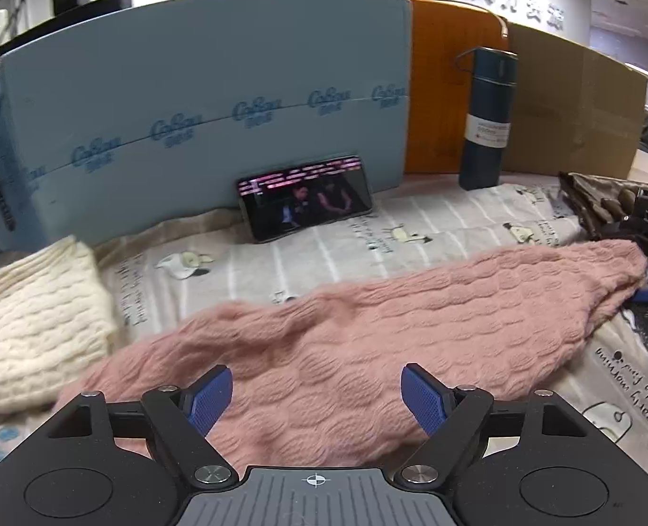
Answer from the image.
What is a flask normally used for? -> It is used for carrying drinks and keeping them hot or cold.
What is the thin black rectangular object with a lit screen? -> A phone
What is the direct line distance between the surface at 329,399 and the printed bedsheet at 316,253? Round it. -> 7 in
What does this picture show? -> A black gripper with blue pads faces a pink knitted item lying on a cartoon-print sheet, with a phone, a cream textile, a dark blue flask and large panels around it.
